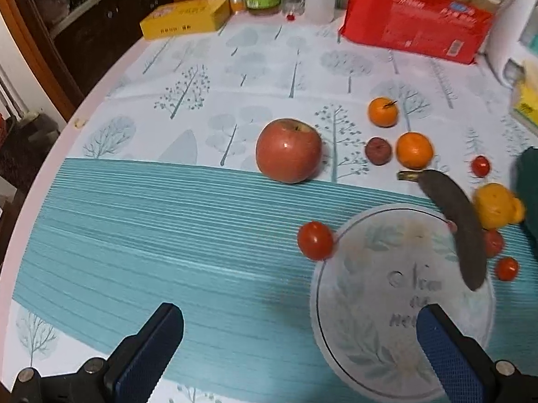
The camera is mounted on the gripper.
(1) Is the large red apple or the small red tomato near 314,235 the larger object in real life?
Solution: the large red apple
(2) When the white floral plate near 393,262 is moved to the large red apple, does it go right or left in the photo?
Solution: left
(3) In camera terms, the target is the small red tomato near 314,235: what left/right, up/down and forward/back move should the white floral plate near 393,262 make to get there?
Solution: 80 millimetres to the left, 28 millimetres up, 18 millimetres back
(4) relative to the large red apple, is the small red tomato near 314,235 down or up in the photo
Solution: down
